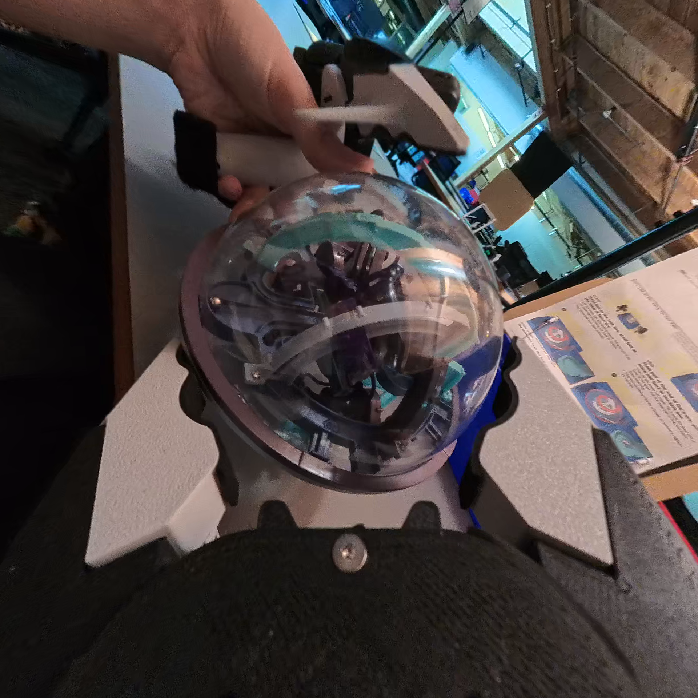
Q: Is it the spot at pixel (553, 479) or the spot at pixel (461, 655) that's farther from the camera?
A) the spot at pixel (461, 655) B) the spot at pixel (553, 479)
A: B) the spot at pixel (553, 479)
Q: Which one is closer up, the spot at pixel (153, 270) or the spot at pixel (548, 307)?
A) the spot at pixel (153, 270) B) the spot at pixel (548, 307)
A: A) the spot at pixel (153, 270)
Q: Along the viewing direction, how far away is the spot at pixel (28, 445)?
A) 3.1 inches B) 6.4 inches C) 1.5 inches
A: B) 6.4 inches
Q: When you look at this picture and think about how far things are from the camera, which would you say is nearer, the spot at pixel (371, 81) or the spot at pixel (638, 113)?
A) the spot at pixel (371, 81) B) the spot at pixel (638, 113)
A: A) the spot at pixel (371, 81)
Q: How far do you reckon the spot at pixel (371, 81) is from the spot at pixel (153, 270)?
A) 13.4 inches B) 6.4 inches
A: B) 6.4 inches
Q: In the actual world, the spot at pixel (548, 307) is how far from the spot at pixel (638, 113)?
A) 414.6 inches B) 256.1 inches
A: B) 256.1 inches
